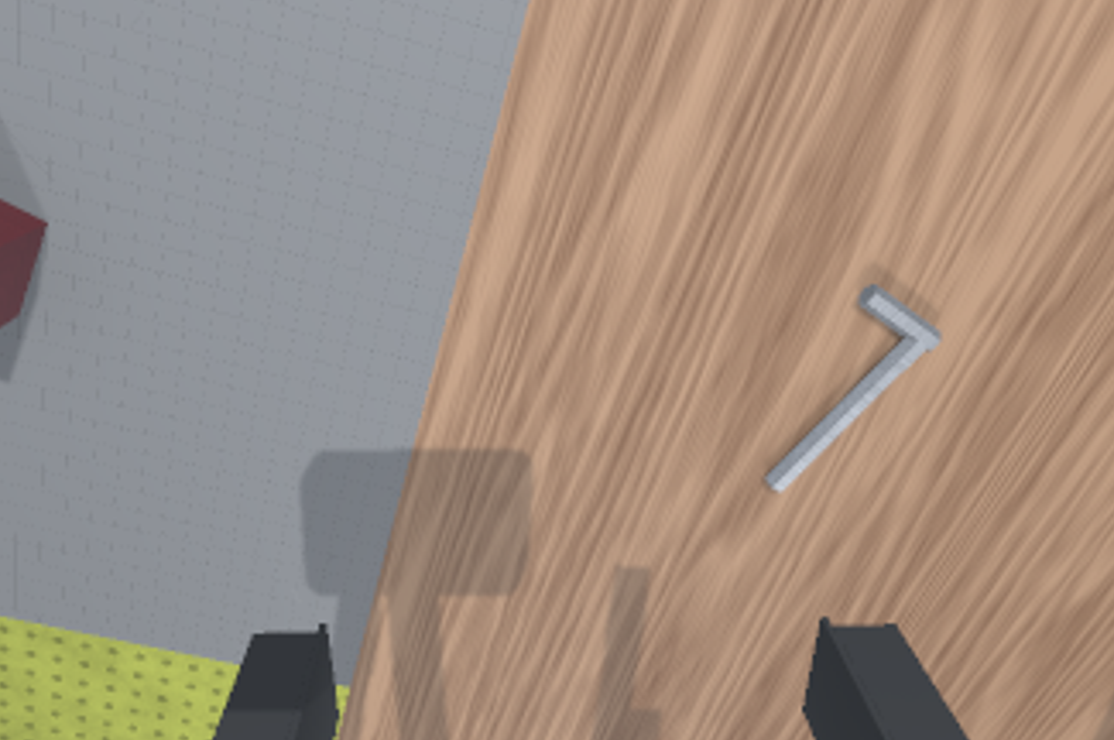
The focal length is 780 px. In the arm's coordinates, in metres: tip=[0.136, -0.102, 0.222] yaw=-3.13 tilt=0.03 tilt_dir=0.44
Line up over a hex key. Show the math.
Hex key: pixel (868, 388)
Where the gripper would land: (546, 329)
Offset right in the picture ≈ 0.098 m
Offset up in the picture ≈ -0.016 m
Picture right, in the arm's axes = (cos(yaw), sin(yaw)) = (cos(-3.13), sin(-3.13)) = (-1.000, -0.012)
Picture up, in the arm's axes = (-sin(yaw), cos(yaw)) = (0.012, -1.000)
Move = offset right · picture right + offset up · picture up = 0.098 · (-1.000, -0.012) + (-0.016) · (0.012, -1.000) = (-0.098, 0.015) m
New position = tip + move = (0.136, -0.102) + (-0.098, 0.015) = (0.038, -0.087) m
Distance to move = √((-0.098)² + 0.015²) = 0.099 m
Lined up already (within 0.02 m)? 0.099 ≥ 0.02, so no
